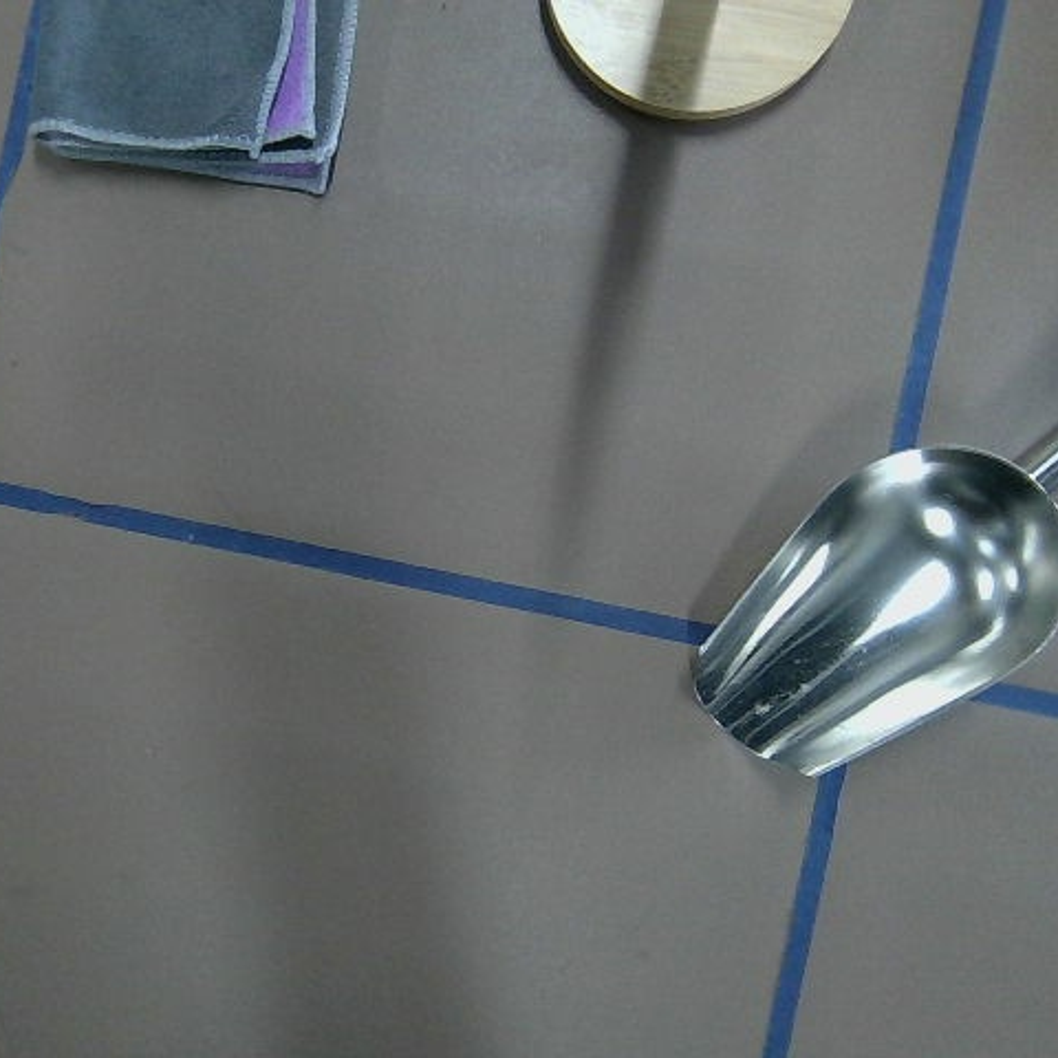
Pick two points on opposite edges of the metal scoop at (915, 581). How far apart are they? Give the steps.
Physical size: about 14.8 cm
Opposite edges: (702, 700), (1055, 505)
Apparent size = sqrt((1055 - 702)^2 + (700 - 505)^2) = 403 px
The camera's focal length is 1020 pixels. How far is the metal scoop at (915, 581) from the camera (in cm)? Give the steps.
Distance from the camera = focal length * physical size / apparent size = 1020 * 14.8 / 403 = 37.5 cm
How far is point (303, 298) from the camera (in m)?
0.441
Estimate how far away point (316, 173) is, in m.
0.438
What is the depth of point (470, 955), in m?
0.436
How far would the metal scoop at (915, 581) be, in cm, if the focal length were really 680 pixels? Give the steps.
Distance from the camera = focal length * physical size / apparent size = 680 * 14.8 / 403 = 25.0 cm
